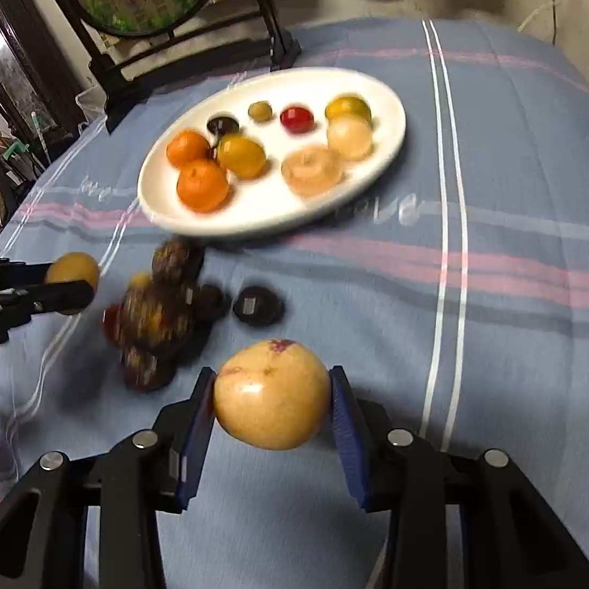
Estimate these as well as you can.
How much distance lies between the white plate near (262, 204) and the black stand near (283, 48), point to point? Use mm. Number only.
320
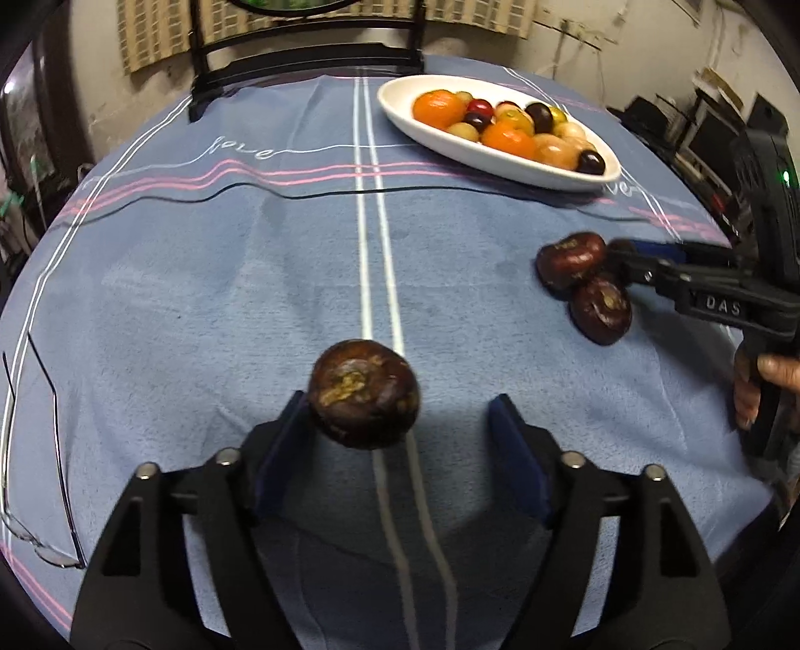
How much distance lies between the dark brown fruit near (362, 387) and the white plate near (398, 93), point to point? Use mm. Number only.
309
